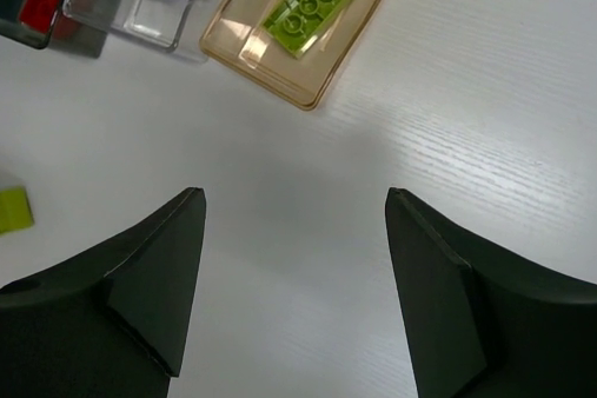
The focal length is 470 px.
1. how much left or right till im lined up with the flat lime brick near (309, 5)
Answer in mm.
right 9 mm
